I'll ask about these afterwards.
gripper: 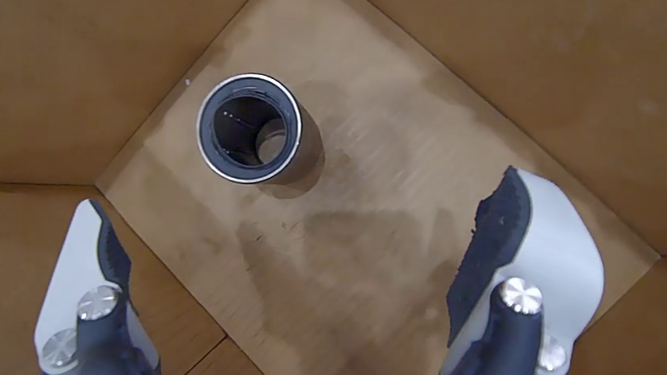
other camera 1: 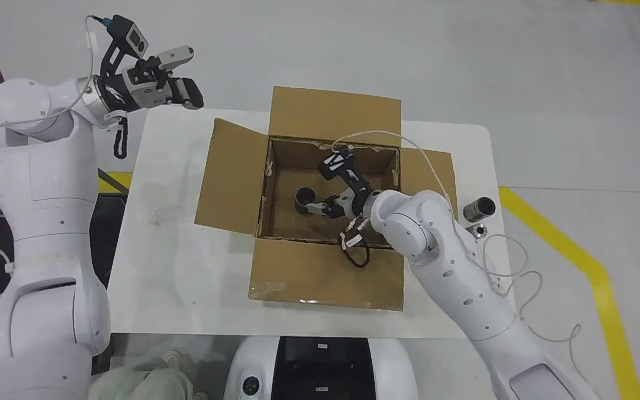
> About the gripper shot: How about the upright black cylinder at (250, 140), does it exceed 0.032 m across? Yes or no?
yes
